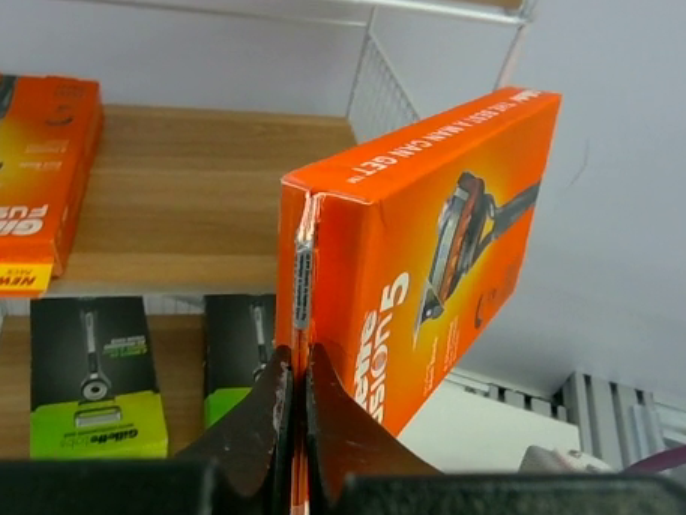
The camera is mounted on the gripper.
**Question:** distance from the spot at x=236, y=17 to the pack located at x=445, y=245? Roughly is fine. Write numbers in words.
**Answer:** thirty-five centimetres

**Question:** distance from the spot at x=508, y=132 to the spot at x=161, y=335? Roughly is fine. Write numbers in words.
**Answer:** forty-five centimetres

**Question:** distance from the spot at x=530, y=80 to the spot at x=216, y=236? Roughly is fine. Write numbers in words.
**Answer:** thirty centimetres

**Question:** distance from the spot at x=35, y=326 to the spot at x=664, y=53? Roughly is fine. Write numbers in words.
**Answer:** fifty-four centimetres

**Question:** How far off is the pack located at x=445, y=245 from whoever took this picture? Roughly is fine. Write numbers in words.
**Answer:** eighteen centimetres

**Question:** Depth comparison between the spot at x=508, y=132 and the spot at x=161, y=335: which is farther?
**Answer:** the spot at x=161, y=335

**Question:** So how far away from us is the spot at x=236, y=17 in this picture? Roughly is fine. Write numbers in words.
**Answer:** forty-six centimetres

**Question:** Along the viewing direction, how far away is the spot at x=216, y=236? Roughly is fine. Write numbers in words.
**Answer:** thirty-four centimetres

